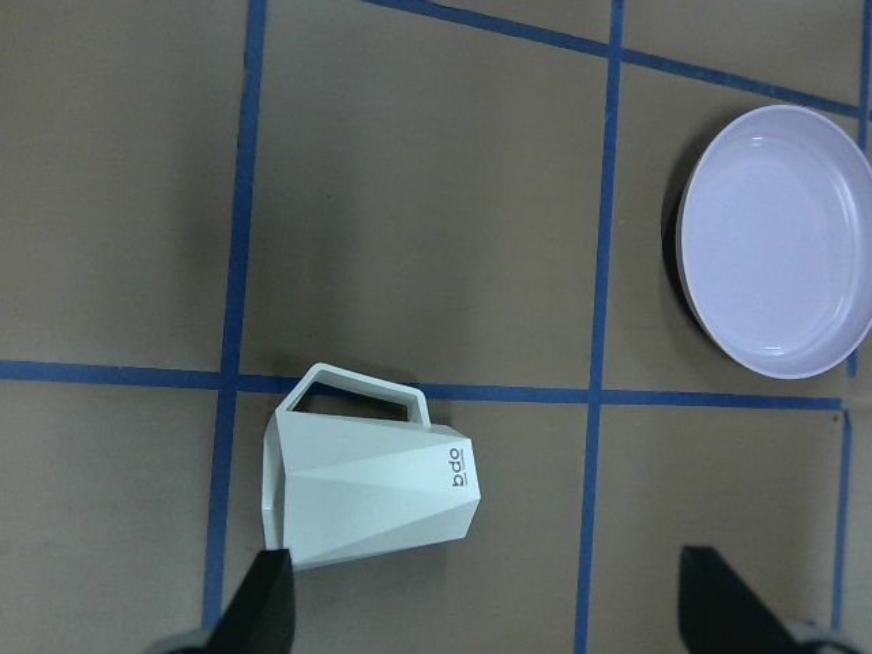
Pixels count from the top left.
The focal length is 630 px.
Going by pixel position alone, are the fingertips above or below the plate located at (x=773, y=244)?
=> below
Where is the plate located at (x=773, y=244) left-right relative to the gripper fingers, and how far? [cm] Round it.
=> 24 centimetres right
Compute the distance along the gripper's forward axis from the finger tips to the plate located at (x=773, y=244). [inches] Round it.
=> approx. 13 inches
